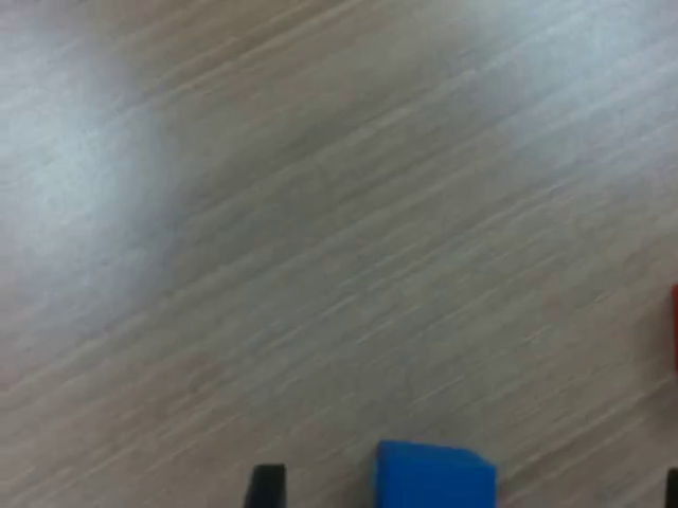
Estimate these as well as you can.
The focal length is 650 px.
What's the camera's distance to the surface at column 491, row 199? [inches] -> 7.4 inches
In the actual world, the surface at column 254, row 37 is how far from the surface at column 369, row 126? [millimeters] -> 44 millimeters
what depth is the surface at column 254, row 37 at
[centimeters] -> 19.5 centimeters
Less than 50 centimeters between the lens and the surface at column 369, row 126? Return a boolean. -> true
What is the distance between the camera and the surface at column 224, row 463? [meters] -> 0.177 meters
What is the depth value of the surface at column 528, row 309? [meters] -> 0.184 meters
